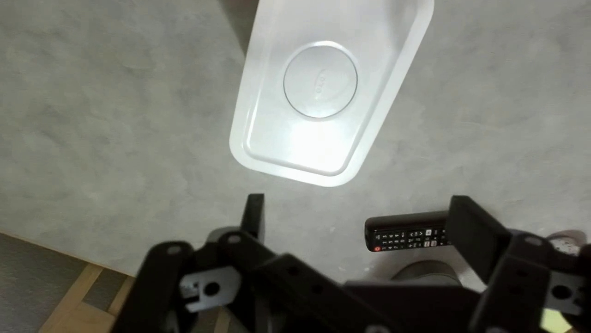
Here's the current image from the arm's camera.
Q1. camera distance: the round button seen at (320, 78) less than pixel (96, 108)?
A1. Yes.

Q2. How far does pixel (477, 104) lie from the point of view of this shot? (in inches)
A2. 16.2 in.

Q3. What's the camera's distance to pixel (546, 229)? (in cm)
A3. 52.1 cm.

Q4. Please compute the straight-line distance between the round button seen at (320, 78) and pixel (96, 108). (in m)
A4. 0.279 m.

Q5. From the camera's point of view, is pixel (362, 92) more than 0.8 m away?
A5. No.

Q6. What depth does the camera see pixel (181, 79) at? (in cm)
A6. 39.5 cm.

